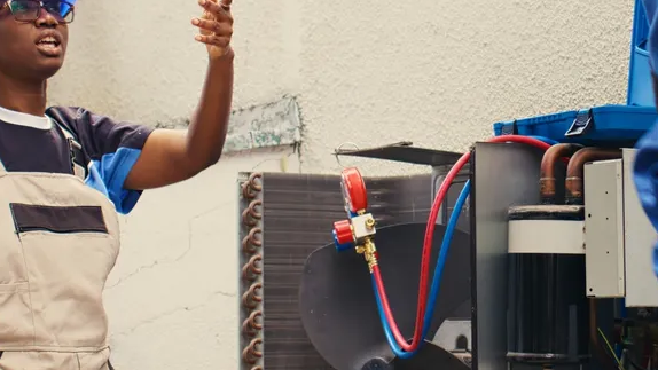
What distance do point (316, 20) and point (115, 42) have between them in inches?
53.9

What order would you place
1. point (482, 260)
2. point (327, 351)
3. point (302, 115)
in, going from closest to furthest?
point (482, 260) → point (327, 351) → point (302, 115)

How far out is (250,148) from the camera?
5119 mm

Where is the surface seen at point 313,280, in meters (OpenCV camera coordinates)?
(-0.04, 0.23, 3.58)

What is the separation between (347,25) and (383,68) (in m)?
0.26

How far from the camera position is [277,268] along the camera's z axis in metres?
3.71

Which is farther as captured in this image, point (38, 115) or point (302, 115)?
point (302, 115)

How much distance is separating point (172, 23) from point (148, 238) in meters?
1.10

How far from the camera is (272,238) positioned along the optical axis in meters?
3.70

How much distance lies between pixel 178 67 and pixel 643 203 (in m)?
3.98

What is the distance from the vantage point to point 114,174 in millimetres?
3572

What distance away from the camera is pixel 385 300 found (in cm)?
340

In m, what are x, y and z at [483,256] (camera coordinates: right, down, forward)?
(0.32, 0.15, 3.04)

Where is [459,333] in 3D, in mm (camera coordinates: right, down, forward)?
(328, 376, 3726)

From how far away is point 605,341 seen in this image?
3114 mm

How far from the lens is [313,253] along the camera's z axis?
3.60m

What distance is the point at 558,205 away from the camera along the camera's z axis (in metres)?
3.05

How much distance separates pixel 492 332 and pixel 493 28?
1520mm

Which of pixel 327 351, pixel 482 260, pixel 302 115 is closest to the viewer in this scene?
pixel 482 260

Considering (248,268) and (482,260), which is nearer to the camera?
(482,260)

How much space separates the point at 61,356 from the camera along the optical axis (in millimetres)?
3046

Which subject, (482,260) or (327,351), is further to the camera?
(327,351)

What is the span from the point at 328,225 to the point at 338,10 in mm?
1382
